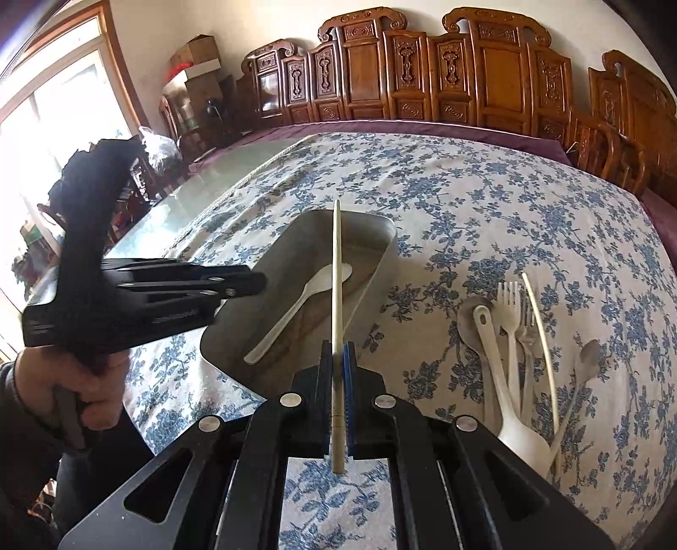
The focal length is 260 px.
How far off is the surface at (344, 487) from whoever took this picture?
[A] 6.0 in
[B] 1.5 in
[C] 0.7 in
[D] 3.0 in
A
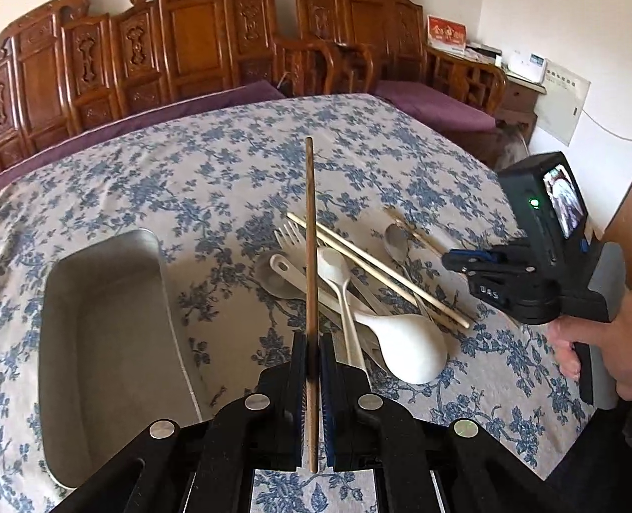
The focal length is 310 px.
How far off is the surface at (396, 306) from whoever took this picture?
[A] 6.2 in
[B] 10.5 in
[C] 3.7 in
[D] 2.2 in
B
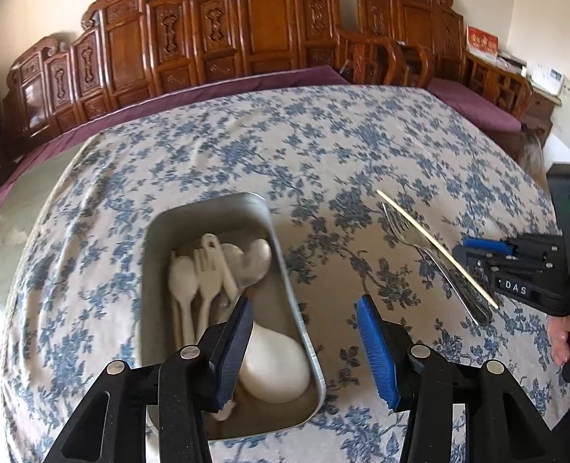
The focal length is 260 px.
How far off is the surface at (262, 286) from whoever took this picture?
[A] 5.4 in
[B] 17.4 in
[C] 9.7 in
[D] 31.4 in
C
